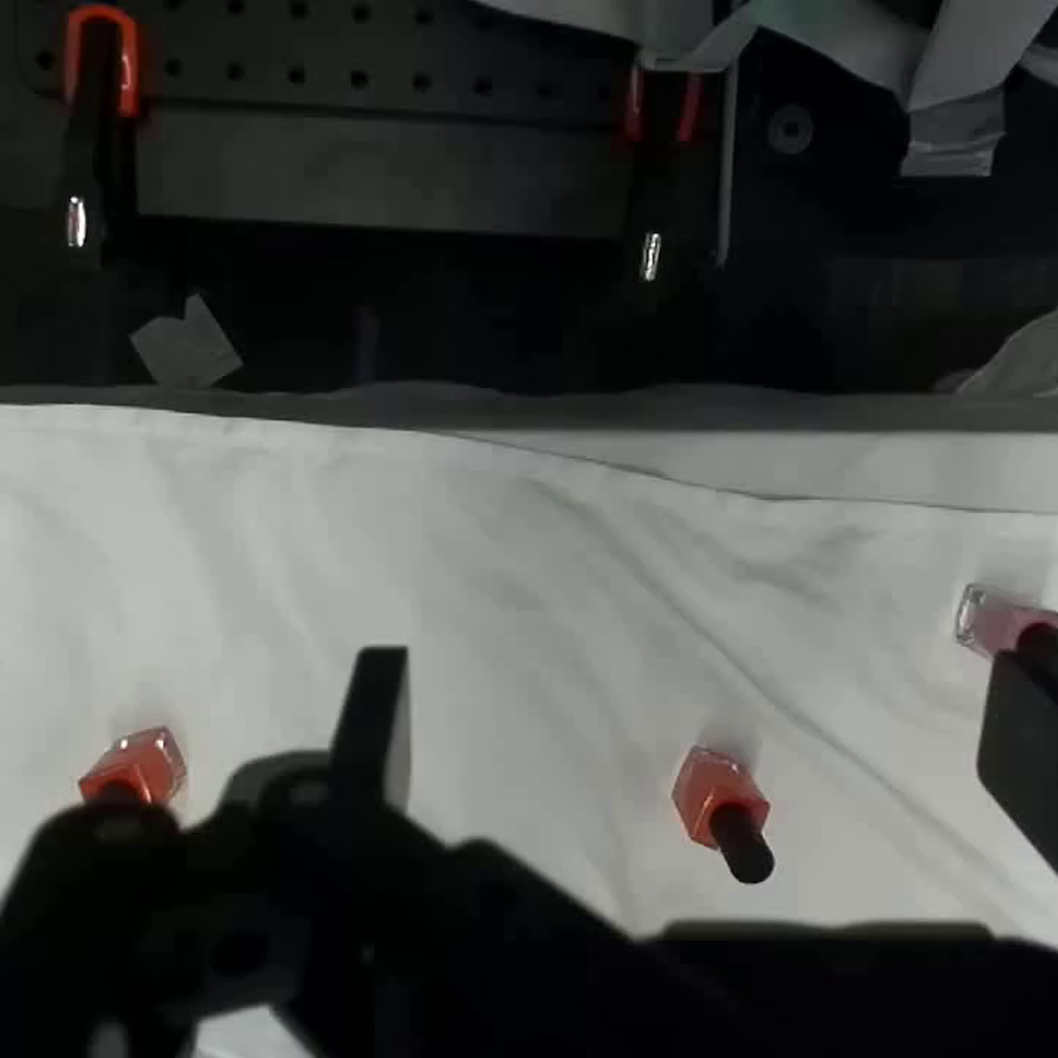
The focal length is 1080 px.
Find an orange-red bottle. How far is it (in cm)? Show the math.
Pixel: (722, 794)
Opposite edges: (687, 836), (762, 794)
Size in the image = √((762 − 687)² + (836 − 794)²) = 86 px
Actual size ≈ 3.6 cm
Distance = focal length × actual size ÷ size in the image = 1080 × 3.6 ÷ 86 = 45.2 cm
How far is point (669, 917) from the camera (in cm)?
49.4
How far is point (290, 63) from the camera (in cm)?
49.3
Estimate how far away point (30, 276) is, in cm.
135.5
